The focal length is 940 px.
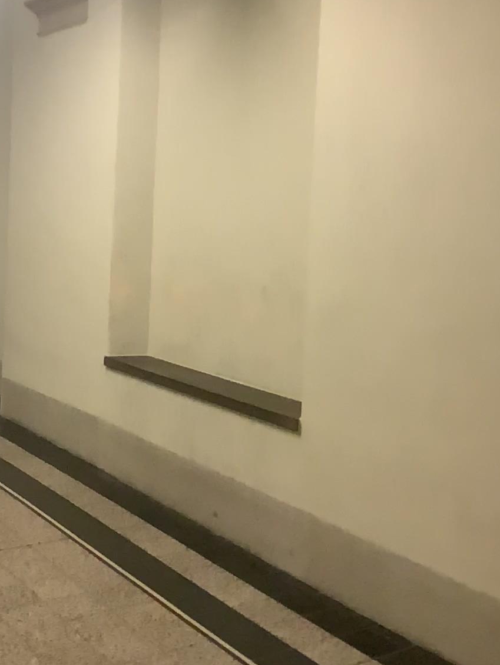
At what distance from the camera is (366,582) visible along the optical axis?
3.92 m

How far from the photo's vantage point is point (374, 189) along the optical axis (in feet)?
12.5

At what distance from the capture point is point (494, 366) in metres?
3.36

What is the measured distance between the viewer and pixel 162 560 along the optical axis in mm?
4295

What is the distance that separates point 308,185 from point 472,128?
40.4 inches

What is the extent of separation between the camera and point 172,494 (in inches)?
200

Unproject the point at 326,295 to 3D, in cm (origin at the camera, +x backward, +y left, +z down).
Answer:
(-404, -33, -16)

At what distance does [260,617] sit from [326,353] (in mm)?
1096

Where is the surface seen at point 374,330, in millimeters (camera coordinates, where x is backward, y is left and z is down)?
(-3832, -504, -9)

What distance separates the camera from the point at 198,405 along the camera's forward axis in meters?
4.91

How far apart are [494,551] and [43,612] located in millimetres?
1701

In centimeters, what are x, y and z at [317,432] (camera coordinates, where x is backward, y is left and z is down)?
(-415, -29, 43)

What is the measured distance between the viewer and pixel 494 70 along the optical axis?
3.28 m

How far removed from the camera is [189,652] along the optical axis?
3486 mm

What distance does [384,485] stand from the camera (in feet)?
12.6
